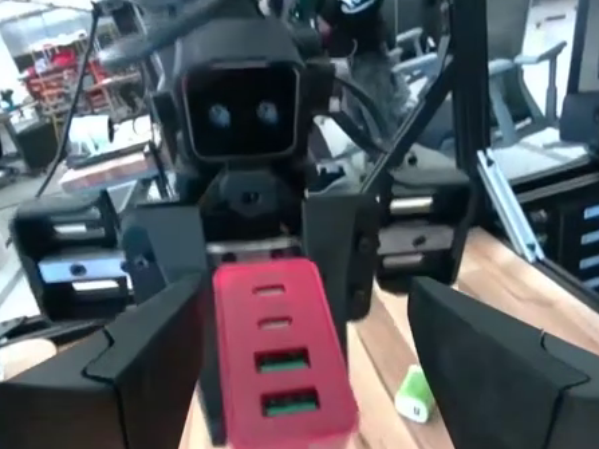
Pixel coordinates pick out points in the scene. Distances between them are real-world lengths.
Q: how far apart pixel <235, 303> and pixel <86, 181>
A: 1680mm.
Q: Compared to pixel <501, 316>, how much farther from the lens is pixel <86, 181>?
A: 1495mm.
Q: How much distance separates the camera from pixel <235, 303>?
A: 105mm.
Q: How far back is pixel <560, 299> relative to pixel <228, 279>, as seen by the camera?
A: 379mm.
Q: Which object has the greater depth, pixel <152, 274> or pixel <27, 354>?
A: Pixel <27, 354>.
Q: Now find how far pixel <501, 316> is from pixel <228, 279>.
A: 62mm.
